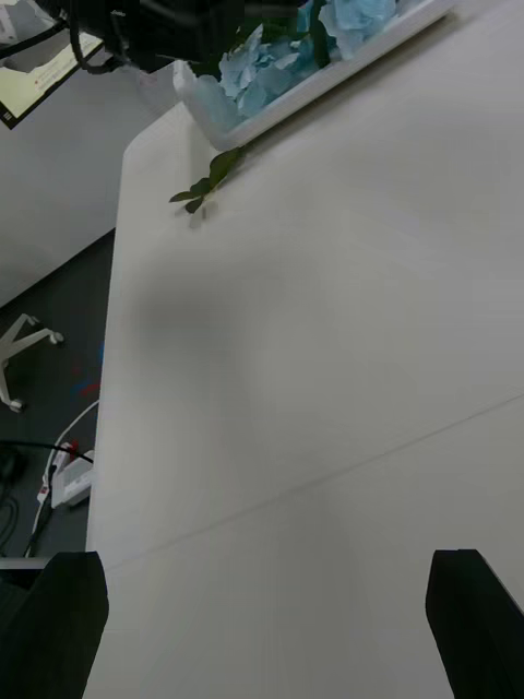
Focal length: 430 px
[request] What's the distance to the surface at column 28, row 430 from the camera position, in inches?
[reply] From the viewpoint of this photo, the surface at column 28, row 430 is 75.6in away.
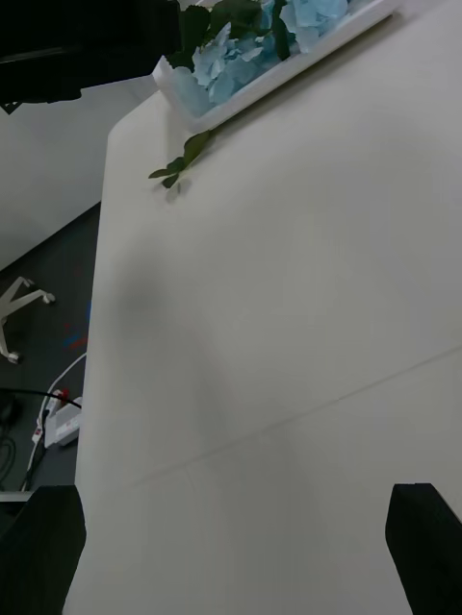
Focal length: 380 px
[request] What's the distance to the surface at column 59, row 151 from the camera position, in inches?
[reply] From the viewpoint of this photo, the surface at column 59, row 151 is 91.5in away.
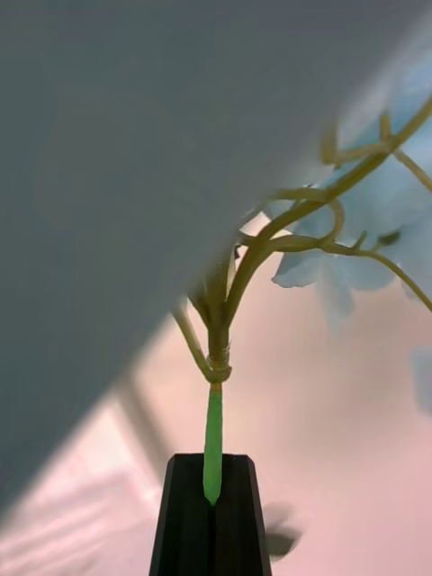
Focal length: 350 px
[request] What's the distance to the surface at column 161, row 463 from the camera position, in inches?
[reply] From the viewpoint of this photo, the surface at column 161, row 463 is 13.1in away.
